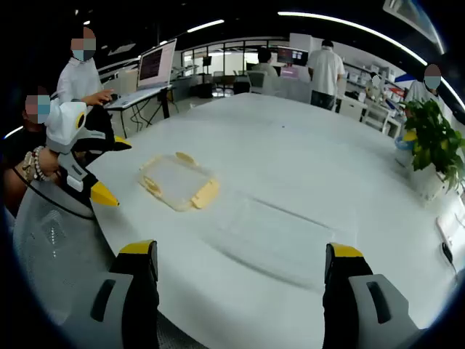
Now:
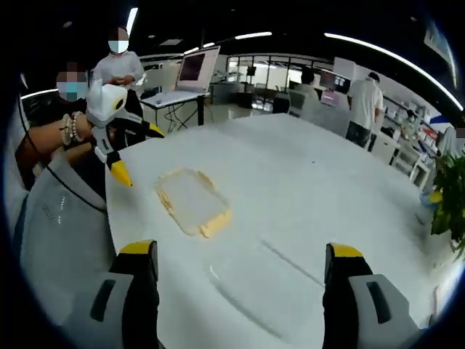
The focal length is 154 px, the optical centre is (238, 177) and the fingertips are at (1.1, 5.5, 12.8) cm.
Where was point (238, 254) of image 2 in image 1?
[234, 215]
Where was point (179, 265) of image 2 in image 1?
[176, 243]
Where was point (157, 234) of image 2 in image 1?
[149, 220]
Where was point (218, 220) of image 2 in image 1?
[207, 188]
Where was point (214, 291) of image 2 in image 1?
[220, 257]
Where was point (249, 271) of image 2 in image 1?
[249, 228]
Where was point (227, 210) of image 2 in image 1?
[212, 179]
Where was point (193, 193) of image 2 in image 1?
[176, 174]
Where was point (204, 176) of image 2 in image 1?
[183, 155]
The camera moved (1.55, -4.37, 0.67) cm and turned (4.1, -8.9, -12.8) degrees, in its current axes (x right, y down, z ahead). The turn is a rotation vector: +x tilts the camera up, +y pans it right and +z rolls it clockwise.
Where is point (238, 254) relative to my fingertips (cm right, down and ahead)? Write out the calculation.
Match in image 1: (234, 215)
Lens distortion: too large to triangulate
Estimated depth: about 22.2 cm
Right of the camera: about 0.0 cm
Down from the camera: about 12.1 cm
Offset = (right, down, depth) - fingertips = (0.0, 12.1, 22.2) - (1.1, 5.5, 12.8) = (-1.1, 6.6, 9.4) cm
Between the fingers? no
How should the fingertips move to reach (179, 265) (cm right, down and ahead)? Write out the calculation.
Match in image 1: (176, 243)
Lens distortion: too large to triangulate
Estimated depth: about 19.3 cm
Right of the camera: about -8.9 cm
Down from the camera: about 13.4 cm
Offset = (right, down, depth) - fingertips = (-8.9, 13.4, 19.3) - (1.1, 5.5, 12.8) = (-10.0, 7.9, 6.5) cm
Between the fingers? no
